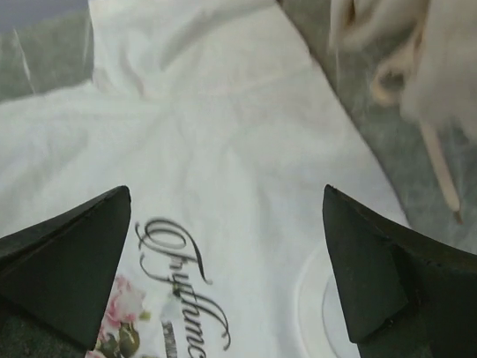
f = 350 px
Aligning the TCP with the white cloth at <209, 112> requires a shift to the left.
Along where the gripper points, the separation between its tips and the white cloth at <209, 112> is seven inches.
